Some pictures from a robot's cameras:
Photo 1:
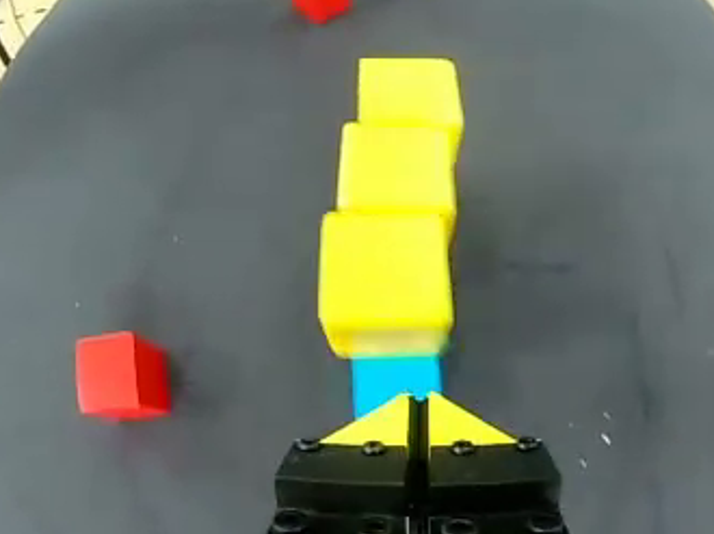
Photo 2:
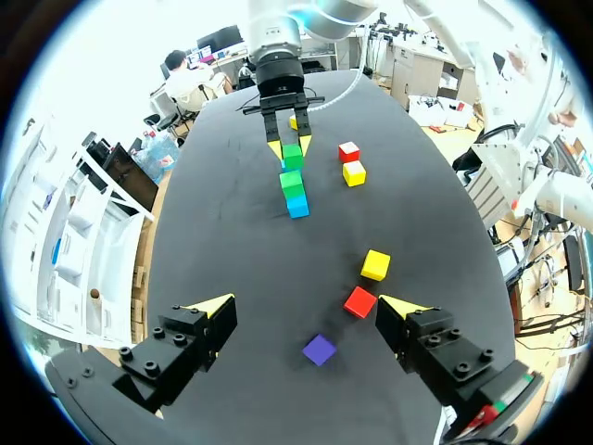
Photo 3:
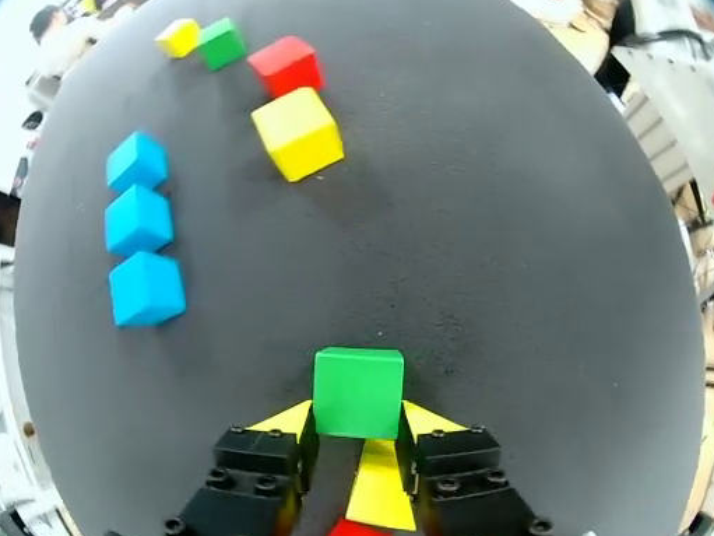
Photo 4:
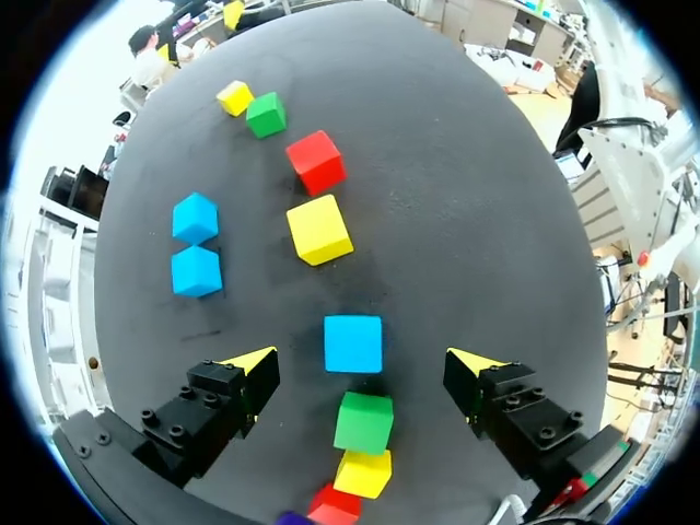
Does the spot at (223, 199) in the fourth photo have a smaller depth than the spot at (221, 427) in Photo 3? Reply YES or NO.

NO

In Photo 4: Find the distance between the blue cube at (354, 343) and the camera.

117 mm

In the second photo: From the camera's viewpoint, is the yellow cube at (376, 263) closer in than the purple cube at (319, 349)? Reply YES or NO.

NO

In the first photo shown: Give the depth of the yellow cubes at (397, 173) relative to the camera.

120 mm

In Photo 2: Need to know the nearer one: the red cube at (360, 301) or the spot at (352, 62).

the red cube at (360, 301)

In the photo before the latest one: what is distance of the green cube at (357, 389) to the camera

92 mm

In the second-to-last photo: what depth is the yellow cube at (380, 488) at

88 mm

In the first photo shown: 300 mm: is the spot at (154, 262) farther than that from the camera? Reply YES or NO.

NO

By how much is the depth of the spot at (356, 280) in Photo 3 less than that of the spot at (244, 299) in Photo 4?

24 mm

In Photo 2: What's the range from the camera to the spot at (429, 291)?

233 mm

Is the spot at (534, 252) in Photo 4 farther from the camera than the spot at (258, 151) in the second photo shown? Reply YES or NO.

NO

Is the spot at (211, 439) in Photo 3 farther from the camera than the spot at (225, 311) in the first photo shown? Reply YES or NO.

NO

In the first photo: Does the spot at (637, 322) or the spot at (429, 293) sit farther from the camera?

the spot at (637, 322)

